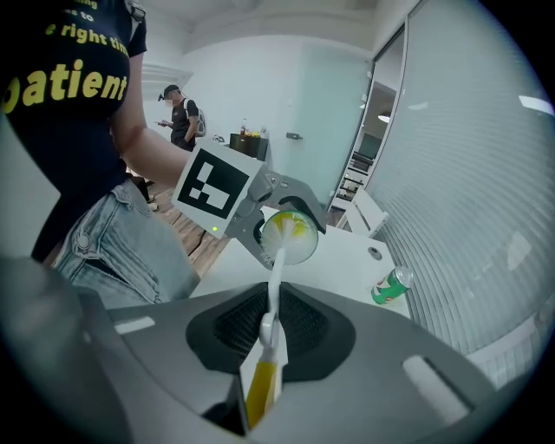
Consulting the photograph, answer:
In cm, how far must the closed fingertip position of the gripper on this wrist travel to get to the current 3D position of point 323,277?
28.5

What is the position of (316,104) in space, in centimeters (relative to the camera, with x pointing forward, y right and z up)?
(133.8, 53.0, 147.9)

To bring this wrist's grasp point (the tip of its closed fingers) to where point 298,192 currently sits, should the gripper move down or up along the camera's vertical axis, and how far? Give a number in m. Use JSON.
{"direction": "up", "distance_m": 0.087}

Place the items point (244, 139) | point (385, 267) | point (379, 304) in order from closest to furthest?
point (379, 304)
point (385, 267)
point (244, 139)

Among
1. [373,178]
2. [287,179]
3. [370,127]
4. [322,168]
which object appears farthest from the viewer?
[370,127]

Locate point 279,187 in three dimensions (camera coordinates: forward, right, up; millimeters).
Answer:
(165, 4, 39)

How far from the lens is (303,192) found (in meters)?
0.17

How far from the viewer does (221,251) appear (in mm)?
1269

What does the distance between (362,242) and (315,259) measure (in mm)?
251

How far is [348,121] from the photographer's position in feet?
4.44

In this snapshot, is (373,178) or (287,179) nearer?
(287,179)

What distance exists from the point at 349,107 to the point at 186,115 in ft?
6.56

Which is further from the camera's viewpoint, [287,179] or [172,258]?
[172,258]

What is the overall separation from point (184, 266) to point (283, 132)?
6.480 ft

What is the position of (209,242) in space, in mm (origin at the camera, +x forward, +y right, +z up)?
(1310, -722, -262)

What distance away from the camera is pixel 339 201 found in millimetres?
2321

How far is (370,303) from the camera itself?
0.28 m

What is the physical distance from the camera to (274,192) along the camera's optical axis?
164 mm

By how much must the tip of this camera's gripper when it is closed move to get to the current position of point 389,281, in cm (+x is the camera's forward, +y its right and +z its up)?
(13.4, 28.4, -10.2)

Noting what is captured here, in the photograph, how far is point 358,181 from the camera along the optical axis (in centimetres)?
215.5

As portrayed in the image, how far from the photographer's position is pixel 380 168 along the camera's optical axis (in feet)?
2.43

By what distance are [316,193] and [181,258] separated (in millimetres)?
2075

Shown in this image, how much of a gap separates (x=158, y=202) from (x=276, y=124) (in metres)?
2.15

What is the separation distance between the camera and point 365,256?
1.350 ft

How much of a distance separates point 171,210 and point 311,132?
88.50 inches

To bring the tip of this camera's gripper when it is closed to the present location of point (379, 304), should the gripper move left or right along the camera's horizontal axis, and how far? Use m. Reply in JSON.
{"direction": "right", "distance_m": 0.298}

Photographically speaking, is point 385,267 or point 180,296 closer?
point 180,296
